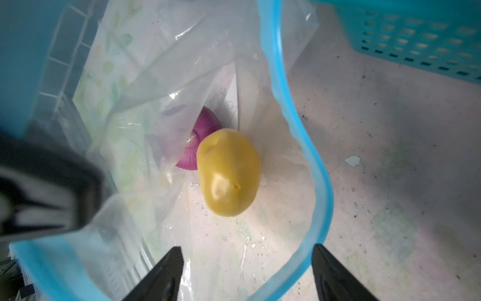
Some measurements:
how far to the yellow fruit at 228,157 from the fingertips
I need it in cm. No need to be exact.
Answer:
8
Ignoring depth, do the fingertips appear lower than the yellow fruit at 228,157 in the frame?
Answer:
yes
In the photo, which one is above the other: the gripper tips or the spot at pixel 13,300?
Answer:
the gripper tips
